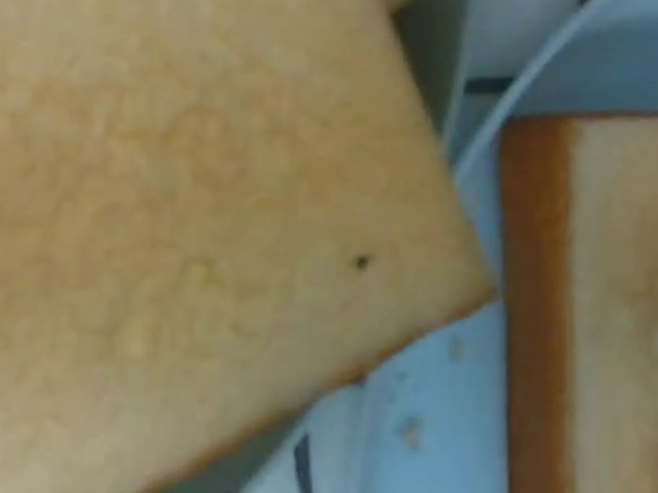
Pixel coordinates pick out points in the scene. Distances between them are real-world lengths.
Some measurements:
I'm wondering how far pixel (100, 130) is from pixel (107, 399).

1.0 inches

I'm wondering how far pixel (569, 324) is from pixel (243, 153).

3.0 inches

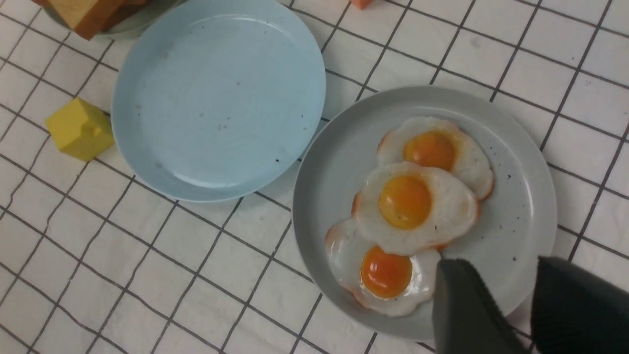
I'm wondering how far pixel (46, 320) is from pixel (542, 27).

18.4 inches

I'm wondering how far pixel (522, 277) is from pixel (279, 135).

8.4 inches

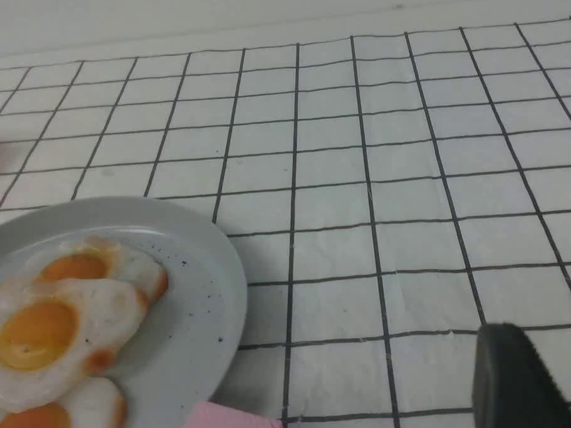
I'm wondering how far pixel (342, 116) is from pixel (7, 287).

9.3 inches

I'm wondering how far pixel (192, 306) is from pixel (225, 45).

11.7 inches

